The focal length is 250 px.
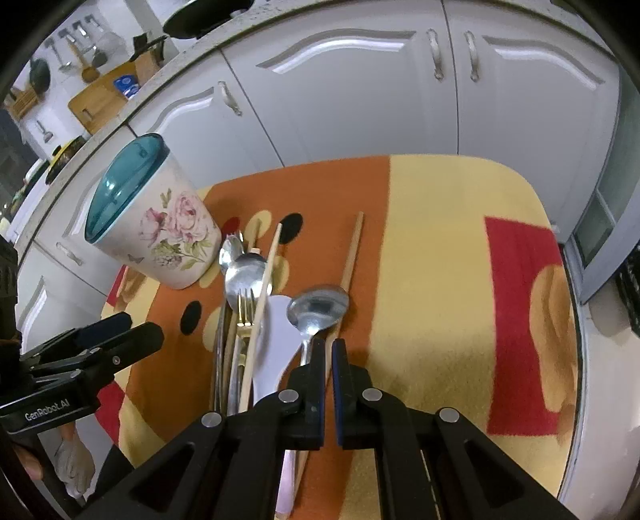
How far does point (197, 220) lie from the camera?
0.684 feet

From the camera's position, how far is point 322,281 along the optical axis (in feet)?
0.606

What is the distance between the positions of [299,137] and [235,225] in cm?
38.5

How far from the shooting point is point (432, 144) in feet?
1.438

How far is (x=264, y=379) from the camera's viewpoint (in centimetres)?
15.2

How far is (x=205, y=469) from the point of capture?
0.146 feet

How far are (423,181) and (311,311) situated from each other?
160 mm

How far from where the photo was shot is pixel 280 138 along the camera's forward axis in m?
0.526

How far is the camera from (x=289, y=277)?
0.645 ft

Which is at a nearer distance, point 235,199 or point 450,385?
point 450,385

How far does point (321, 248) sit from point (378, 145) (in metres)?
0.422

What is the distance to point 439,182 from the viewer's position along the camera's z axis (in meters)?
0.198

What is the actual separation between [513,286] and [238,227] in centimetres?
26.2

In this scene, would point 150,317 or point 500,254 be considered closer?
point 500,254

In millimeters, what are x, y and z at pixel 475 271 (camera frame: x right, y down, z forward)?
(107, -9, 149)

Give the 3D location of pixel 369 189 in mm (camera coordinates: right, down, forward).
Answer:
(44, -90, 219)

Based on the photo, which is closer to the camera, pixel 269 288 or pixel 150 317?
pixel 269 288

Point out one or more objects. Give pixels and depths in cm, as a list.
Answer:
- floral holder (160,236): 17.5 cm
- patterned cloth (440,248): 16.6 cm
- utensils (256,304): 18.1 cm
- steel spoon (318,308): 15.5 cm
